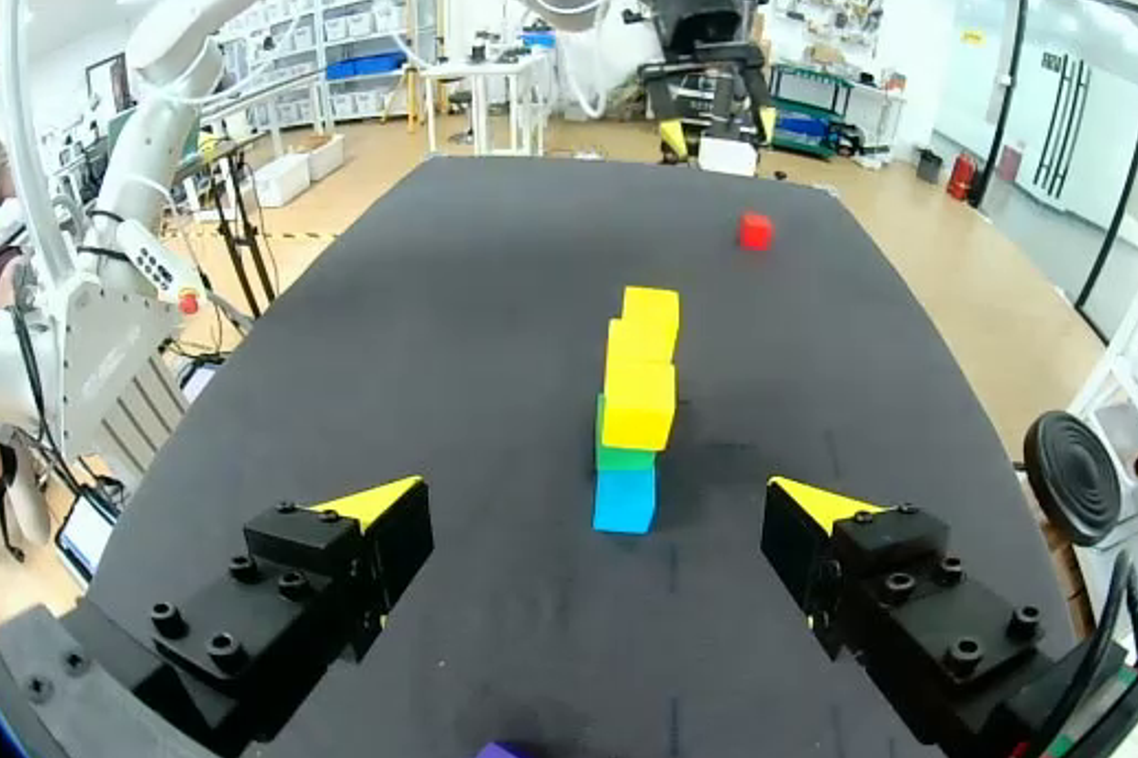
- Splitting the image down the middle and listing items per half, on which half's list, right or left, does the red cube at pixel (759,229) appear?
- right
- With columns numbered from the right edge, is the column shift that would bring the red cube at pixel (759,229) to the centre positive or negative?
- positive
